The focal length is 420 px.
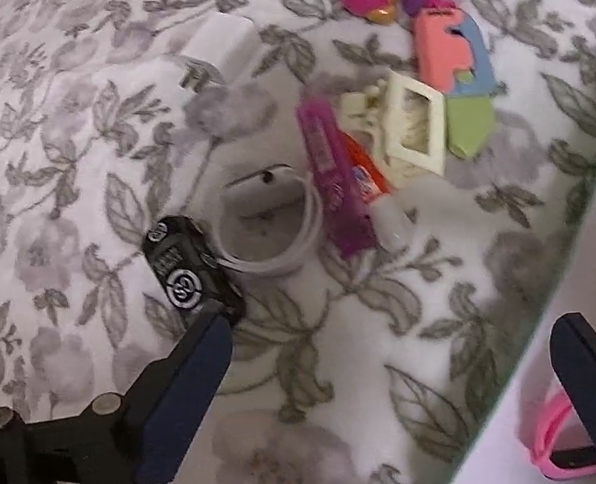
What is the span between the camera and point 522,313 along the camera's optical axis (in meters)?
0.180

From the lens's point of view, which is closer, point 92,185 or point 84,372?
point 84,372

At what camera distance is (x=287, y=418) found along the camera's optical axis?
0.194 metres

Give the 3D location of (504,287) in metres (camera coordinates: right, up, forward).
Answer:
(0.100, -0.024, 0.186)

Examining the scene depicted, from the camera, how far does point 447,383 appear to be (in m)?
0.180

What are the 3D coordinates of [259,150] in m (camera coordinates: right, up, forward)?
(-0.024, 0.053, 0.244)

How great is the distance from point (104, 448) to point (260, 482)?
0.149m

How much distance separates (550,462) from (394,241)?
129mm

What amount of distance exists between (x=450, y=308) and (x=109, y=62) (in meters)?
0.326

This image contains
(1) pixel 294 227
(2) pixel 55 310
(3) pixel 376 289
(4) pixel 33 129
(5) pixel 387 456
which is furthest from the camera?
(4) pixel 33 129

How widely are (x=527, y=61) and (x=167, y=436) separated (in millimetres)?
273

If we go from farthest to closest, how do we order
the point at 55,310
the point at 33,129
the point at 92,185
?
the point at 33,129 → the point at 92,185 → the point at 55,310

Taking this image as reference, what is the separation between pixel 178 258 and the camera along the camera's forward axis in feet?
0.668

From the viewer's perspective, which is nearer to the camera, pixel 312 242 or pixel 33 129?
pixel 312 242

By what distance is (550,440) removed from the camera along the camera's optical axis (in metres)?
0.141

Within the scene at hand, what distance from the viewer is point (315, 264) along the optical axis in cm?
21.4

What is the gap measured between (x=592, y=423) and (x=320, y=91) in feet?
0.754

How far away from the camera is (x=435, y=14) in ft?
0.738

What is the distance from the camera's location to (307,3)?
27.9 cm

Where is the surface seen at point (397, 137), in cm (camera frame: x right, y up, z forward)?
(4.6, 4.9, 18.8)

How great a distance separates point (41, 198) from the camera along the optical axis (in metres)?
0.281

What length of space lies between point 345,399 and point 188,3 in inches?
12.93

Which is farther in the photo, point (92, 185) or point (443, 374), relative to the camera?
point (92, 185)
